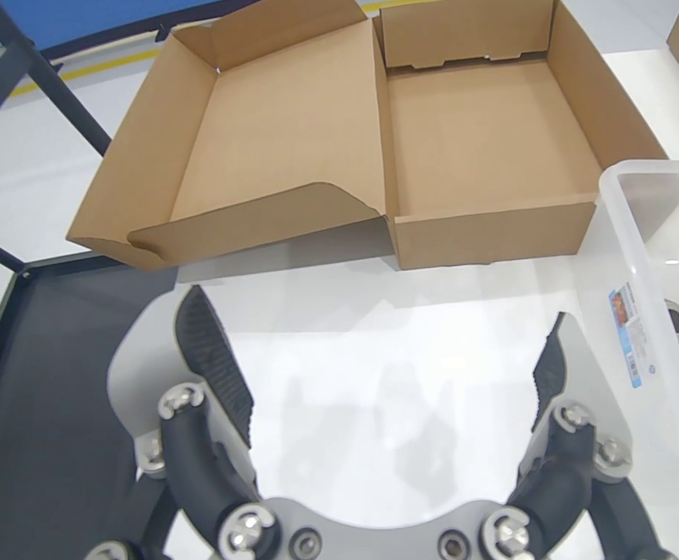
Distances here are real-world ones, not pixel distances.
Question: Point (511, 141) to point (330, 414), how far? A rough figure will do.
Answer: 31 centimeters

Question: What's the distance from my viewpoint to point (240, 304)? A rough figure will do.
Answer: 31 centimeters

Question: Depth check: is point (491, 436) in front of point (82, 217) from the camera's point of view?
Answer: yes

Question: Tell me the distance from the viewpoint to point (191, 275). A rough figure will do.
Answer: 33 centimeters

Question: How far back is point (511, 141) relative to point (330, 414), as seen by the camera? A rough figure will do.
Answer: 10 centimeters

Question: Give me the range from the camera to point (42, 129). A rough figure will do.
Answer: 121 centimeters

